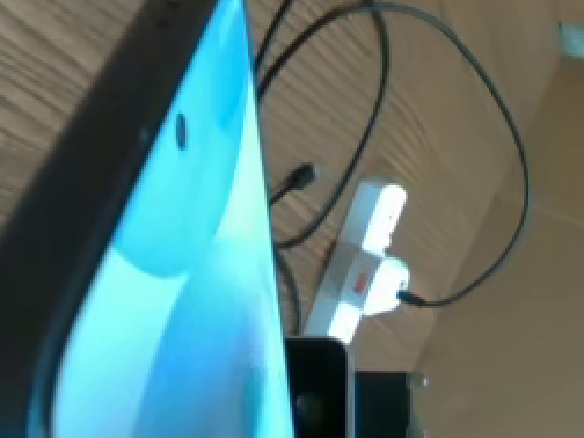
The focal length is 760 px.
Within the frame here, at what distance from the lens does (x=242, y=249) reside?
9.6cm

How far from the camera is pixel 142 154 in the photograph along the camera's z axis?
5.8 centimetres

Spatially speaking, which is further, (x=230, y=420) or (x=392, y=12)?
(x=392, y=12)

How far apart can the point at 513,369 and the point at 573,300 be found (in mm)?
117

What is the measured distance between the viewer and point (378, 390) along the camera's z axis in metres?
0.231

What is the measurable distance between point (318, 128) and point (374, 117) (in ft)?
0.268

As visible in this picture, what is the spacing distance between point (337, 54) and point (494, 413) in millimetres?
605

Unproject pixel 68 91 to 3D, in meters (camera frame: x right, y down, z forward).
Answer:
(-0.100, -0.057, 0.341)

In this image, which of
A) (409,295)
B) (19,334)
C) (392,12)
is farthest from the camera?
(409,295)

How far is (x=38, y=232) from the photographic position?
50 millimetres

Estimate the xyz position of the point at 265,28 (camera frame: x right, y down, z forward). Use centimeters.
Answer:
(-1.5, -11.1, 44.4)

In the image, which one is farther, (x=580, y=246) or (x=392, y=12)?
(x=580, y=246)

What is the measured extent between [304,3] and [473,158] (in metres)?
0.458

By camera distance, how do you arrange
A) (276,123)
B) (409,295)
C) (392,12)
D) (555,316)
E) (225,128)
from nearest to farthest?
1. (225,128)
2. (276,123)
3. (392,12)
4. (409,295)
5. (555,316)

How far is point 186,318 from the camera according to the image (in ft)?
0.232

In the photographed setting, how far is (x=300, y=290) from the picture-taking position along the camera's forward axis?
614mm

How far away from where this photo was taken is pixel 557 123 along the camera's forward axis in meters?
1.004

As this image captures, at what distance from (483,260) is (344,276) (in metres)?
0.430

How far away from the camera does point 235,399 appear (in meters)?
0.095

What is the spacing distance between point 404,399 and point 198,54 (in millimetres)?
183

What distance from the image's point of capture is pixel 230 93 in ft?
0.280

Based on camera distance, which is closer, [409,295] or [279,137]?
[279,137]

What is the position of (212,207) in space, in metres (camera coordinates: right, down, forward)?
(-0.008, -0.001, 0.079)
